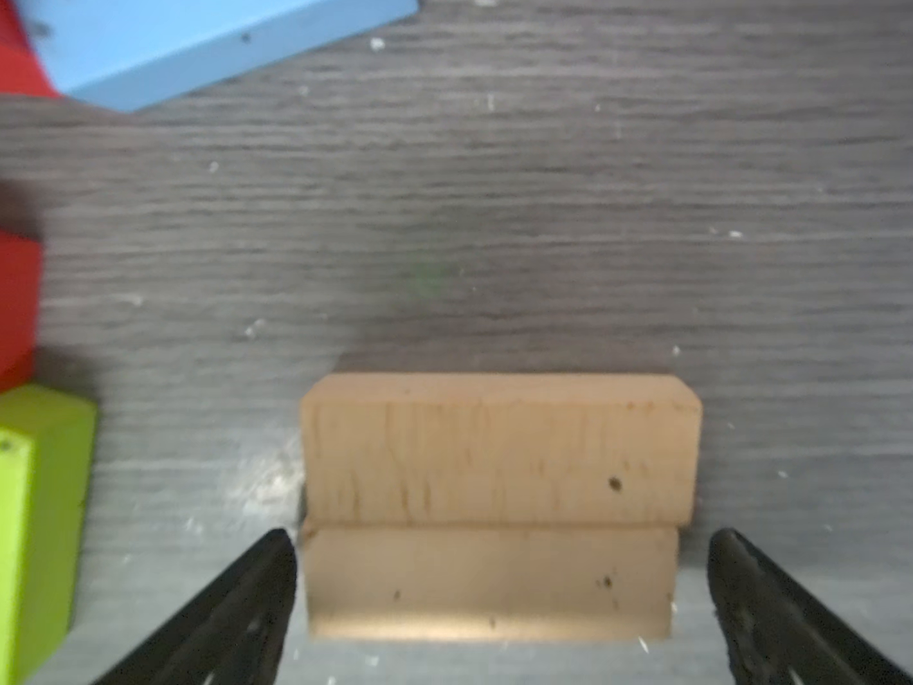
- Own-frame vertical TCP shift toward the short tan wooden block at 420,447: up
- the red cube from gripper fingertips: 11.1 cm
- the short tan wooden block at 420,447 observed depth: 8.1 cm
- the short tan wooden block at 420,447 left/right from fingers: left: 1.6 cm
